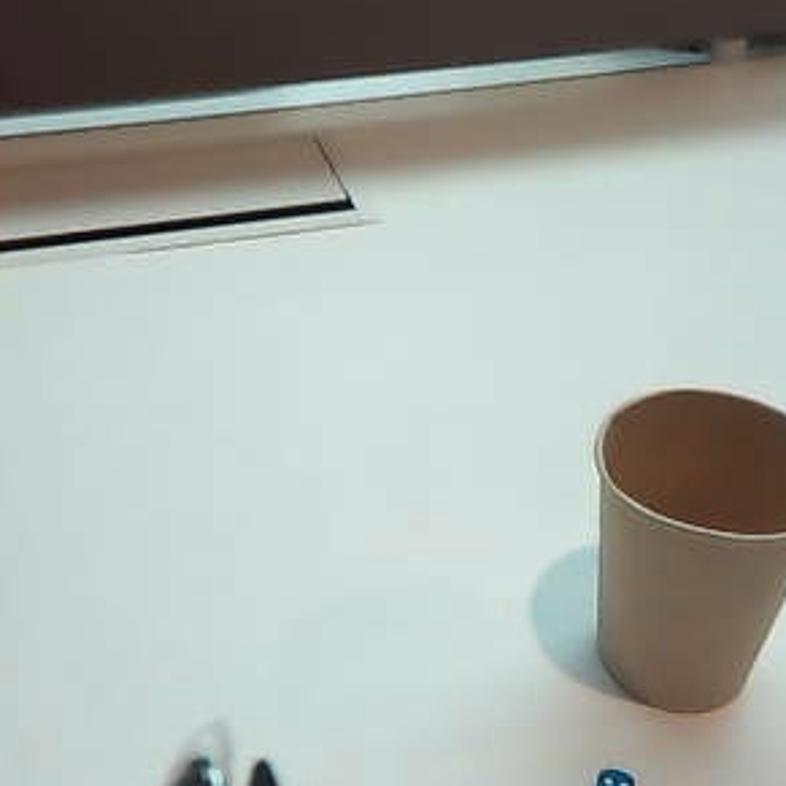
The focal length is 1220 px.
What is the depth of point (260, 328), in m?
0.613
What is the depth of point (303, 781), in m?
0.402
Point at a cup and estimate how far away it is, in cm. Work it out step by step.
Position in the image: (714, 484)
Edge pixels: (718, 393), (718, 706)
Span in the image = 706 − 393 = 313 px
Actual span ≈ 10.7 cm
Depth = focal length × actual span / span in the image = 1220 × 10.7 / 313 = 41.7 cm
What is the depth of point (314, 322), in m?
0.615
